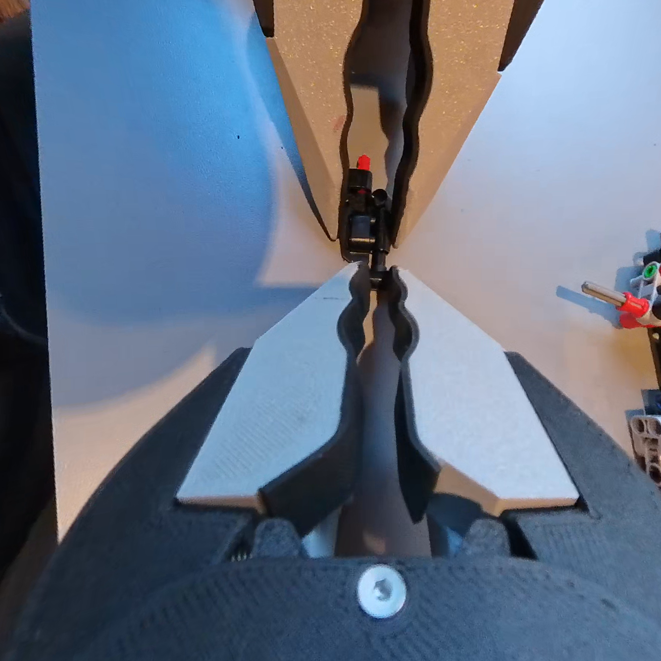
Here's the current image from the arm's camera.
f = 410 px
1. Determine the distance from the point at (549, 448) to the point at (295, 489). (in inches) Reply in plain English.
The distance is about 1.8 inches.
2. Report the depth value at the point at (284, 479). (in inches) Reply in plain English.
Depth: 2.7 inches.
3. Estimate, in the real 3D scene, the distance from the point at (429, 406) to the point at (284, 479). (in inches) Reply in plain English.
About 1.2 inches apart.
4. Measure how much further back the point at (387, 540) is relative to the point at (429, 406). (in inches) Reply in plain English.
2.2 inches behind.
5. Is the point at (278, 235) or the point at (295, 489) the nearer one? Reply in plain English.
The point at (295, 489) is in front.
6. how far is it the point at (387, 540) to the point at (278, 235)
(in inches) Reply in plain English.
Best guess: 4.5 inches.
7. the camera and the point at (549, 448) less than 1 inch apart?
no
8. What distance separates the point at (101, 535) from the camera in inches? Reply in plain English.
2.6 inches.
